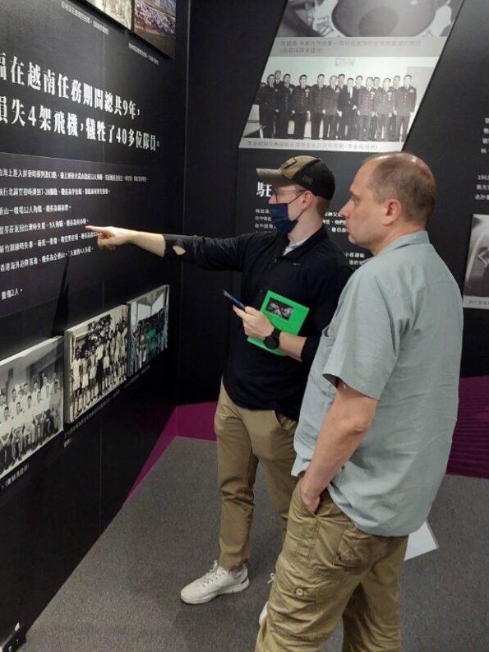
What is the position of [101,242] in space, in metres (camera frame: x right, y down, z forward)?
(-0.52, -0.31, 2.04)

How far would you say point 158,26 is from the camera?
2510 mm

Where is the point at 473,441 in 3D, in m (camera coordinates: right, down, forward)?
(1.31, 0.65, 3.30)

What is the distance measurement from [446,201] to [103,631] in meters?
2.52

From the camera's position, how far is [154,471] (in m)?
3.12

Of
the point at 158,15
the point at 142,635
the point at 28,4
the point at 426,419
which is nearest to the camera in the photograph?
the point at 426,419

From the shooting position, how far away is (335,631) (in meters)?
2.09

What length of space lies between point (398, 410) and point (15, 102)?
131 cm

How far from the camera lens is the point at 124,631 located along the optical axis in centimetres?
202

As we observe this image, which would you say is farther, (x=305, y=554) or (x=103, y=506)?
(x=103, y=506)

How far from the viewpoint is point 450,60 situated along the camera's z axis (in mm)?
2836

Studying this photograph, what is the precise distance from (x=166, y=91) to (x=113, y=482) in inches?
74.4

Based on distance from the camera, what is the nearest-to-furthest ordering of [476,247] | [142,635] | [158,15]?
[142,635] → [158,15] → [476,247]

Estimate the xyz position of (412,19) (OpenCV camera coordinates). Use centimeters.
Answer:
(85, -155, 280)

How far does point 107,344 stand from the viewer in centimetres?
227

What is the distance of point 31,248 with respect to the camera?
170 centimetres

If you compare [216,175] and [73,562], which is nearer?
[73,562]

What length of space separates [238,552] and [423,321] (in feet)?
4.55

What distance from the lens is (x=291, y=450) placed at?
1.91 metres

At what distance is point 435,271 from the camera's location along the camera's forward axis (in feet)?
4.04

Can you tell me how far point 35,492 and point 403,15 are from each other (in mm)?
2751

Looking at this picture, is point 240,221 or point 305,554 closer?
point 305,554

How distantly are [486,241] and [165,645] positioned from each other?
2.40 meters
